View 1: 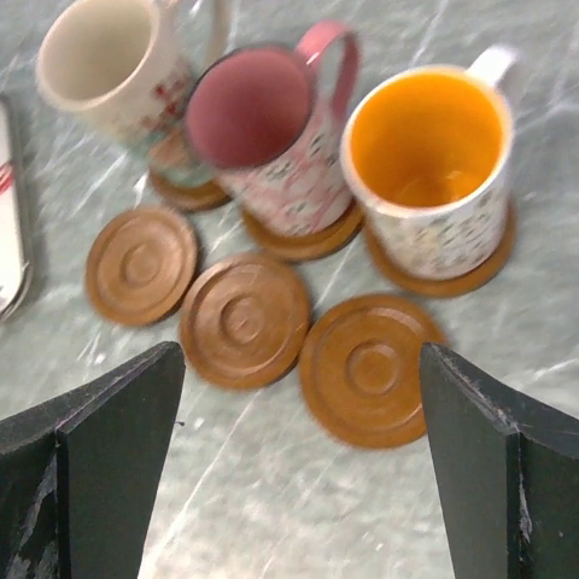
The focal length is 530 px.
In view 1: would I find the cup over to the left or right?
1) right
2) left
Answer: 1
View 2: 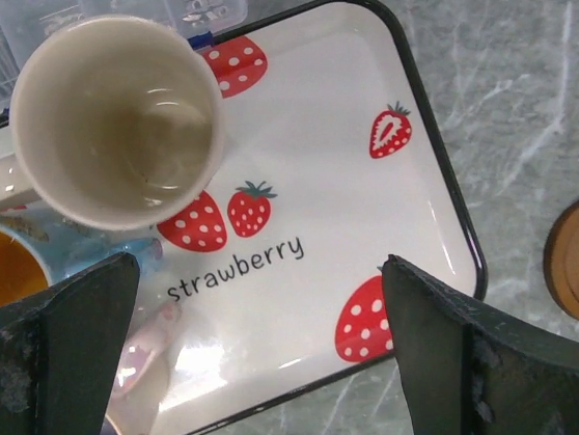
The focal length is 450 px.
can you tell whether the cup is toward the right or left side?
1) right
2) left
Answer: 2
